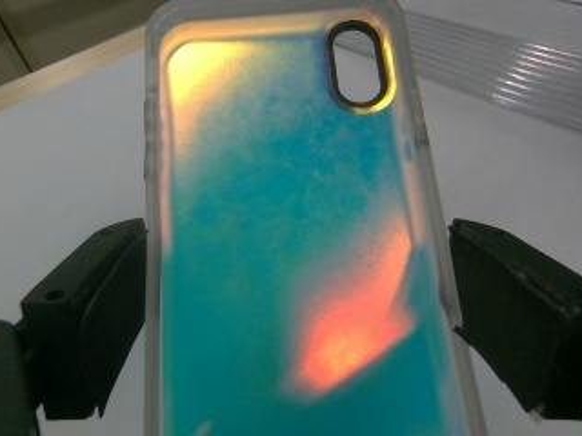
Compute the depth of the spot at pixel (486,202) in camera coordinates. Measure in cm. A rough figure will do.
23
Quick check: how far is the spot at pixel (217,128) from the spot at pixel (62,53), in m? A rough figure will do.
1.55
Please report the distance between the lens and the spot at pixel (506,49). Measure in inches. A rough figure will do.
13
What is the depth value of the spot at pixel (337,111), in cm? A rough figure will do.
10
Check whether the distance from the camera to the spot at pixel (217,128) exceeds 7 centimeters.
yes
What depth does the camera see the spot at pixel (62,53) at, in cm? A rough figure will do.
131
